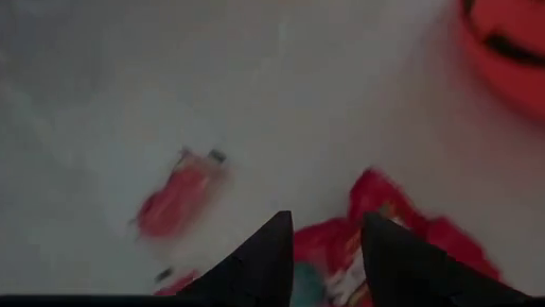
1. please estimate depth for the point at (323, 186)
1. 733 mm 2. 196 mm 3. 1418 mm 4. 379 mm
2.
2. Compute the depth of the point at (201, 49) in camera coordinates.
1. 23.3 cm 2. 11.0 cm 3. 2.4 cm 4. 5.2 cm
1.
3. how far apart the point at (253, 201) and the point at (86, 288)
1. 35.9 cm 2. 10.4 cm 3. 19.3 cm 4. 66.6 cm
2.
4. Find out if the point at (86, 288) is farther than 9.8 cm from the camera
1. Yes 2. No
1.
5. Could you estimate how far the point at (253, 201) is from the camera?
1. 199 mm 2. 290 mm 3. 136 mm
1.
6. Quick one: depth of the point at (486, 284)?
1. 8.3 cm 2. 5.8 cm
2.
